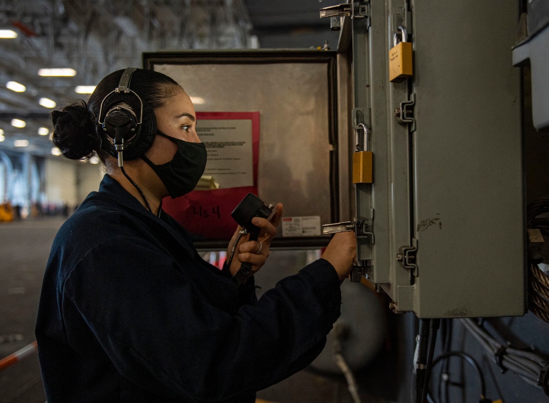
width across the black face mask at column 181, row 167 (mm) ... 105
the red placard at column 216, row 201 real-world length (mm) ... 291
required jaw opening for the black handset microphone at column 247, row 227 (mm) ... 57
